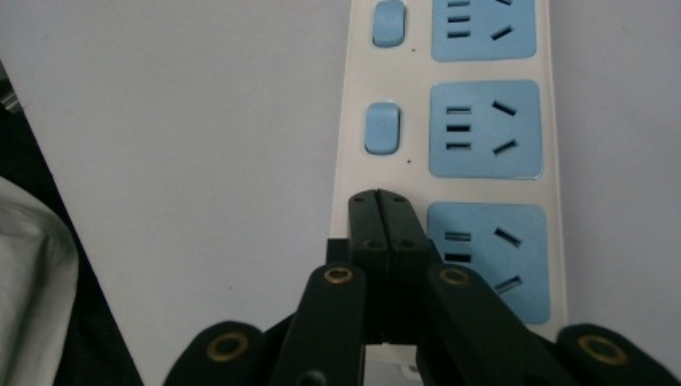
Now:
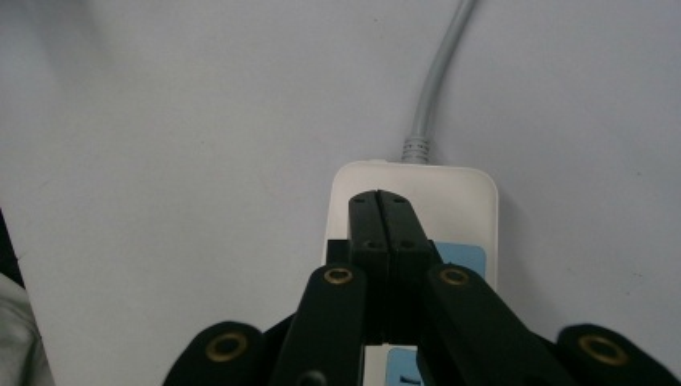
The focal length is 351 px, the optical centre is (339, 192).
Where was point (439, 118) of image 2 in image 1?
out of view
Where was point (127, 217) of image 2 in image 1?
[135, 54]
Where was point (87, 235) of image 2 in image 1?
[94, 77]
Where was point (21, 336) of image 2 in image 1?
[33, 231]
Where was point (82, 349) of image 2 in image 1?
[95, 182]
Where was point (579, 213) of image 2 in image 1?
out of view
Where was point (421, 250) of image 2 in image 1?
on the gripper
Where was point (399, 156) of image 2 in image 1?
out of view
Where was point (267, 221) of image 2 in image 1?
[285, 33]
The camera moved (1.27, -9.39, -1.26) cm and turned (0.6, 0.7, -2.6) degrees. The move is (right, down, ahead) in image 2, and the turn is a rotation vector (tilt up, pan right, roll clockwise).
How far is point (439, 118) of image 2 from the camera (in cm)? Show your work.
Match in image 1: out of view, so can't triangulate
Depth ≈ 18.3 cm
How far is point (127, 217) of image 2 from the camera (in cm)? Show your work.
Match in image 1: (135, 54)
Lens distortion: small
Corrected for the turn = (135, 54) rotated by (-0.6, -0.7, 2.6) degrees = (137, 48)
Disparity in y = 48 - 217 = -169 px
Pixels from centre = 48 - 192 = -144 px
Depth = (focal length · move down - pixels from centre · move ahead) / disparity = (351 · (-9.39) - (-144) · (-1.26)) / (-169) = (-3295.89 - 181.44) / (-169) = -3477.33 / (-169) = 20.6 cm
